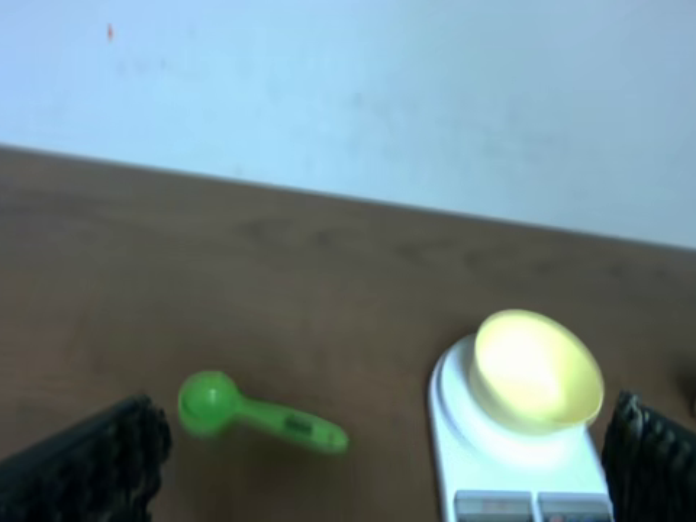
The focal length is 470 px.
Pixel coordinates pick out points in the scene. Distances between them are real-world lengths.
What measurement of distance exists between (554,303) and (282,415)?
1.256 ft

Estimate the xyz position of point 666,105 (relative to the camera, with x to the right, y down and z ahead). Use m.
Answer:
(0.431, -0.212, 0.597)

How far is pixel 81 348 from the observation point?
43.0 centimetres

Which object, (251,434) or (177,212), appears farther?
(177,212)

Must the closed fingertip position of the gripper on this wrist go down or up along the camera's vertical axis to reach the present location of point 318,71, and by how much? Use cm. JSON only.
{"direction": "up", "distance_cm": 25.9}

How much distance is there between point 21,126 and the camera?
60.6 centimetres

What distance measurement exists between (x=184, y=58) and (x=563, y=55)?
1.478 ft

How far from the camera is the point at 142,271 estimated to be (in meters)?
0.507

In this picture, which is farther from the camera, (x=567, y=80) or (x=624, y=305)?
(x=624, y=305)

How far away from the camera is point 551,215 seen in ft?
2.345

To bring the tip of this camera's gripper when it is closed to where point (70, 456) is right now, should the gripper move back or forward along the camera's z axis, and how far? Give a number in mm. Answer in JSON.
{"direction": "back", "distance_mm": 21}

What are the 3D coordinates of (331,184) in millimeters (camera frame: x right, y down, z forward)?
(-22, -107, 670)

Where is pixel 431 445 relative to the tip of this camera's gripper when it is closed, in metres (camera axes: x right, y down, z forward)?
(0.067, 0.132, 0.322)

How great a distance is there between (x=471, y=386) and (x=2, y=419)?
14.50 inches

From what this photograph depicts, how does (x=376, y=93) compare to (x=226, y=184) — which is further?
(x=226, y=184)

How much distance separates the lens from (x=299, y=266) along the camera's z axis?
0.555 meters

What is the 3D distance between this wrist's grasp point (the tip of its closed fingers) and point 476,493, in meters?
0.327

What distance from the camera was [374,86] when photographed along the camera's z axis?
0.577m

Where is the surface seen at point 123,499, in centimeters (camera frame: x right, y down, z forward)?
(-3.9, 4.2, 8.5)

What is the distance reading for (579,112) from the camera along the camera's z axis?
0.603m

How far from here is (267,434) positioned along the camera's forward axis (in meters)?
0.400

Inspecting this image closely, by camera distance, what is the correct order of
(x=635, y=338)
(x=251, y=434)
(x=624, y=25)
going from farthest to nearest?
(x=635, y=338), (x=624, y=25), (x=251, y=434)

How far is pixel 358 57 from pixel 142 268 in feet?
1.112

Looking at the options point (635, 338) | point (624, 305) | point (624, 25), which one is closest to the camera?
point (624, 25)

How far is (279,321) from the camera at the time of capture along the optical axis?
19.34 inches

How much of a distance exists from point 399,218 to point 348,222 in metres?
0.079

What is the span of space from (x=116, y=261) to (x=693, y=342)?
713 millimetres
